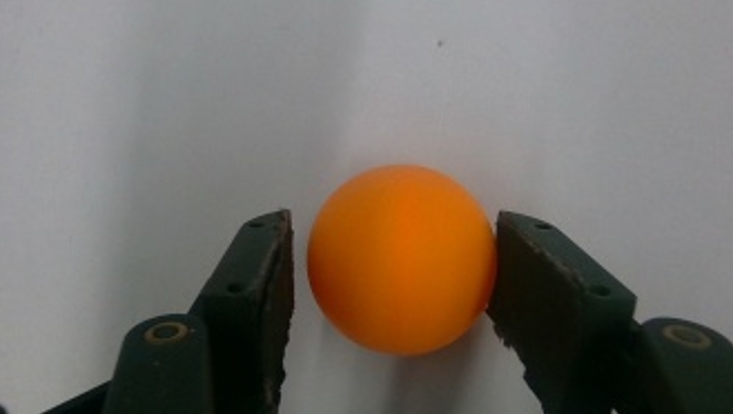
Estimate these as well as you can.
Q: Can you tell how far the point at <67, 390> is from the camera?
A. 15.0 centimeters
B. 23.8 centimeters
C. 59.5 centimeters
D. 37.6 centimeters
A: A. 15.0 centimeters
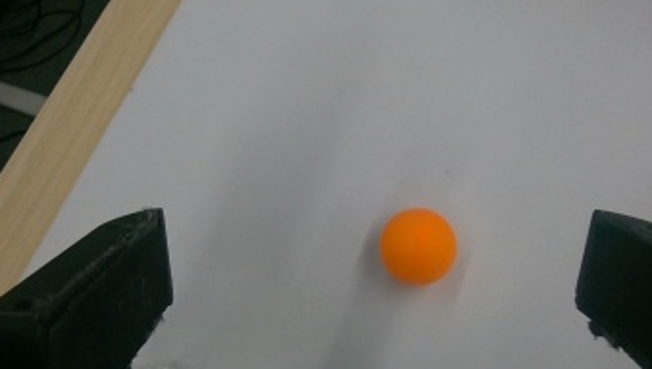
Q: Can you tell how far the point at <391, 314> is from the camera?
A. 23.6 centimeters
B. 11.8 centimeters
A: A. 23.6 centimeters
